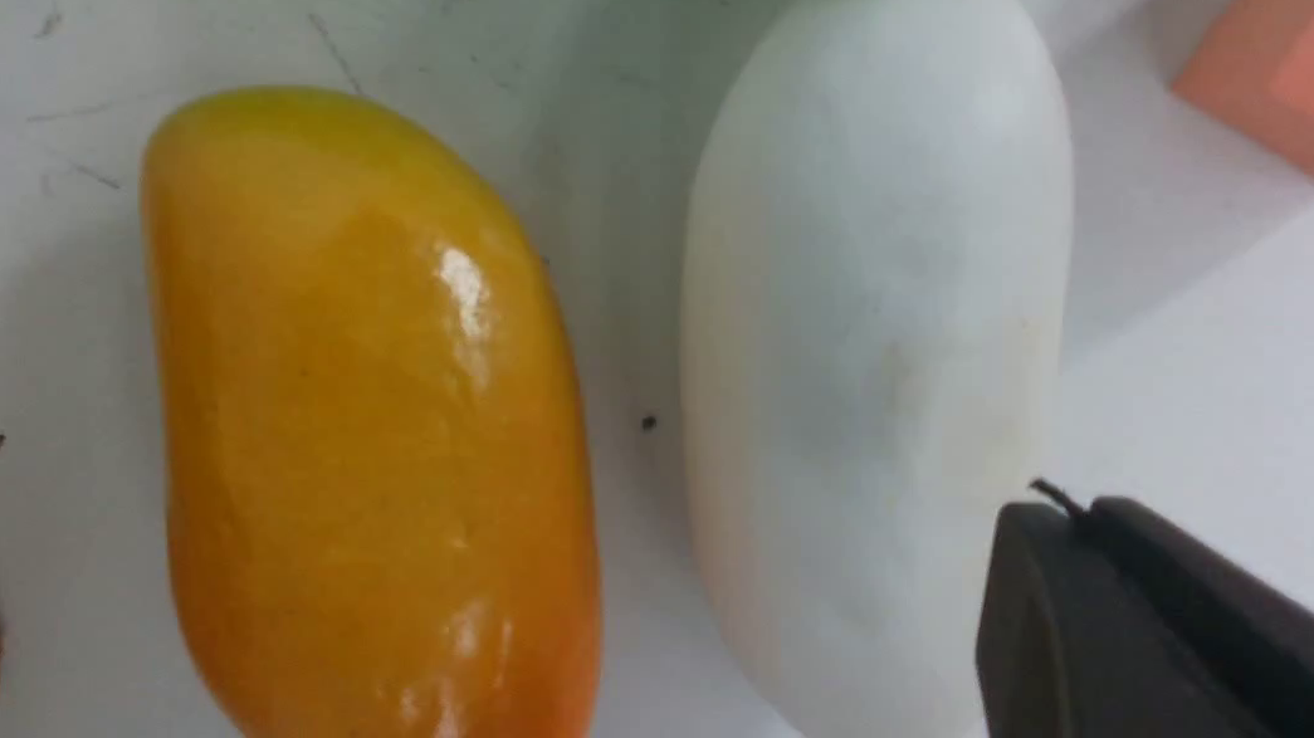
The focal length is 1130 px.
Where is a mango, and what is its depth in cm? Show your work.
Pixel: (382, 545)
Endpoints: (166, 433), (579, 400)
Size in pixels = √((579 − 166)² + (433 − 400)²) = 414 px
True size ≈ 5.5 cm
Distance = focal length × true size / size in pixels = 1130 × 5.5 / 414 = 15.0 cm
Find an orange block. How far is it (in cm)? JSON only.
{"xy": [1304, 73], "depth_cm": 15.0}
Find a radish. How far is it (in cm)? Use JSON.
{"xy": [879, 218], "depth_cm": 13.4}
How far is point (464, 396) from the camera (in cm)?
14.7
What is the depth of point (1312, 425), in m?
0.19
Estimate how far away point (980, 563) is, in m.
0.14
